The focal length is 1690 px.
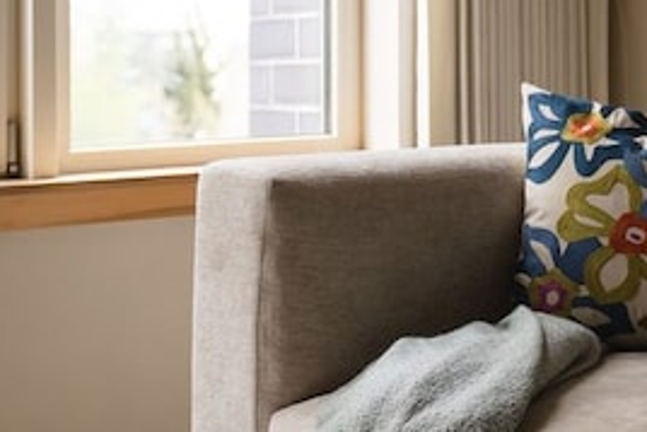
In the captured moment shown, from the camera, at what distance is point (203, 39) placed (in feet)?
11.0

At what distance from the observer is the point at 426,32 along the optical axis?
3396mm

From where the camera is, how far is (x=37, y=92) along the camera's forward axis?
10.0 feet

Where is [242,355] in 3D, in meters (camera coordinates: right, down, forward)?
(-0.11, 0.20, 2.39)

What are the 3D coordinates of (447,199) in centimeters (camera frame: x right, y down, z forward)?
(19, -3, 254)

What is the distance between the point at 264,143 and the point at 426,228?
3.17 ft

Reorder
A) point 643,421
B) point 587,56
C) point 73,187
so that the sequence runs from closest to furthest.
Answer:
point 643,421 → point 73,187 → point 587,56

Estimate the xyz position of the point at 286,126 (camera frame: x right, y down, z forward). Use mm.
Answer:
(-76, -183, 3485)

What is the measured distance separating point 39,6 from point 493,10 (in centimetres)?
95

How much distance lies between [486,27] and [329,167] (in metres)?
1.12

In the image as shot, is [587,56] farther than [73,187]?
Yes

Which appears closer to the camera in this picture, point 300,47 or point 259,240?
point 259,240

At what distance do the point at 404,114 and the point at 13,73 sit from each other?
823mm

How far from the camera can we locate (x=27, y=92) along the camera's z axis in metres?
3.06

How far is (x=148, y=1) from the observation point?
3274 mm

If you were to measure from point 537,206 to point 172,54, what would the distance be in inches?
40.7

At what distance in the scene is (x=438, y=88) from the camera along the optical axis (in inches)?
134

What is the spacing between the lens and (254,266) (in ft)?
7.79

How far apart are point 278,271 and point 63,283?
31.7 inches

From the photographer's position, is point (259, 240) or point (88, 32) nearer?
point (259, 240)

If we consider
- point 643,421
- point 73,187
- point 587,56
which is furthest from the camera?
point 587,56

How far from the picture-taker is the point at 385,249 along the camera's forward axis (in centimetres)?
245

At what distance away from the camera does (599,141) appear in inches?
99.4
